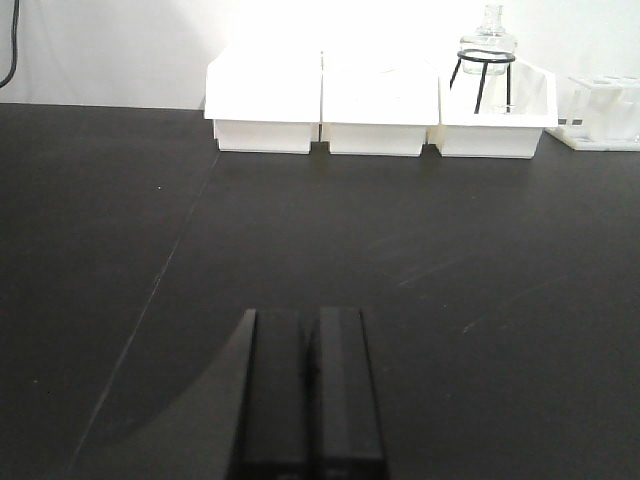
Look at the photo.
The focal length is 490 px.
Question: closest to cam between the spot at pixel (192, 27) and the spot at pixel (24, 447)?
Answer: The spot at pixel (24, 447) is closer to the camera.

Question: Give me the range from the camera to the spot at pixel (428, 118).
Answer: The depth is 0.649 m.

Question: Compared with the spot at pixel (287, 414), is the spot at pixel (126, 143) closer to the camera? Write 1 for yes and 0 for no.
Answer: 0

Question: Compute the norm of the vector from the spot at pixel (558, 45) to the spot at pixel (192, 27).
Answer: That's roughly 0.600 m.

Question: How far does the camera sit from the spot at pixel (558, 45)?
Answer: Looks like 0.815 m.

